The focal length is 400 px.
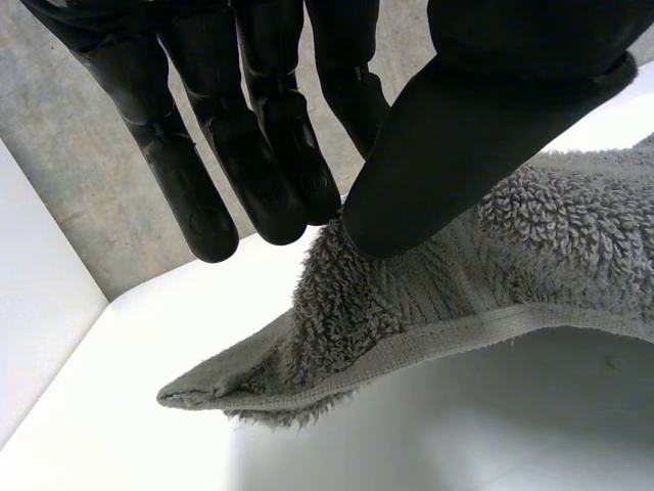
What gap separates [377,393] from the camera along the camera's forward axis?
22.3cm

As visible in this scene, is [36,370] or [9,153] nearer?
[36,370]

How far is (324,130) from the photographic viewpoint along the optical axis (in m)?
0.637

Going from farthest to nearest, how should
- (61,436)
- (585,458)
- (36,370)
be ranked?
(36,370), (61,436), (585,458)

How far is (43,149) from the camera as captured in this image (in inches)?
22.26

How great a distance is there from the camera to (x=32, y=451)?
316 millimetres

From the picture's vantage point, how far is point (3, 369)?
0.384m

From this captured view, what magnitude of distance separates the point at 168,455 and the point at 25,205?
0.457m

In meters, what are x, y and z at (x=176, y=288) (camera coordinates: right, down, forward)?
(-0.207, 0.055, 0.547)

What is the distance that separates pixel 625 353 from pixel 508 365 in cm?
5.1

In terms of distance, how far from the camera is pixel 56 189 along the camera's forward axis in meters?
0.583

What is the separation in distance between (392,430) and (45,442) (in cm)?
29.6

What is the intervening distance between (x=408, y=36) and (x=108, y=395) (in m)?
0.623

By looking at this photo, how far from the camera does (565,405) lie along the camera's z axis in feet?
0.565

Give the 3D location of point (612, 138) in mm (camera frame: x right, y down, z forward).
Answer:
(339, -131, 473)

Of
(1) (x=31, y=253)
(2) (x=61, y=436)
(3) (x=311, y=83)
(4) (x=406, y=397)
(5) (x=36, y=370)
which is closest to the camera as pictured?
(4) (x=406, y=397)

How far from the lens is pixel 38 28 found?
20.70 inches

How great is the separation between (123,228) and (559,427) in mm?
621

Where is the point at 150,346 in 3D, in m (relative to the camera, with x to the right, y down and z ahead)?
(-0.182, 0.100, 0.409)

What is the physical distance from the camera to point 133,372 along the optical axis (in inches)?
14.55

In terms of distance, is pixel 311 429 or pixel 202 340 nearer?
pixel 311 429

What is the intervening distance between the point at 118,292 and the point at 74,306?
0.102 m
